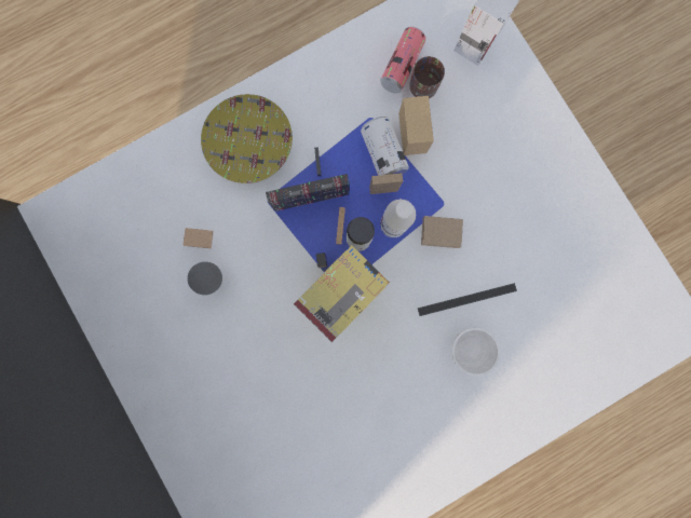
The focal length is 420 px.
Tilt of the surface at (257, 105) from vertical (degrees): 65
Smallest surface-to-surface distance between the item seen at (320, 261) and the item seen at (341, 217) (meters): 0.033
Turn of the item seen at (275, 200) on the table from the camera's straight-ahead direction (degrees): 78
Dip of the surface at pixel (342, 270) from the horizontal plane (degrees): 0
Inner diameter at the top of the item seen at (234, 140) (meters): 0.198
